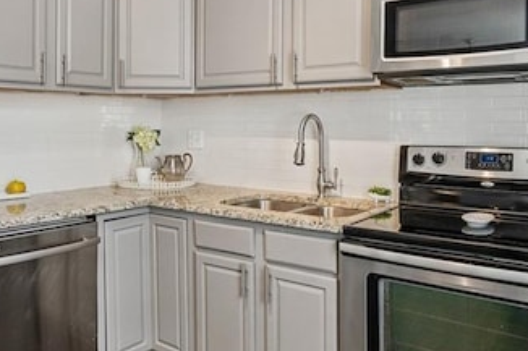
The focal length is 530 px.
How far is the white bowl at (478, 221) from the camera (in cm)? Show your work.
Endpoints: (461, 219), (495, 219)
True size: about 12.1 cm
Apparent size = 495 - 461 = 34 px
Depth = focal length * true size / apparent size = 530 * 12.1 / 34 = 188.6 cm
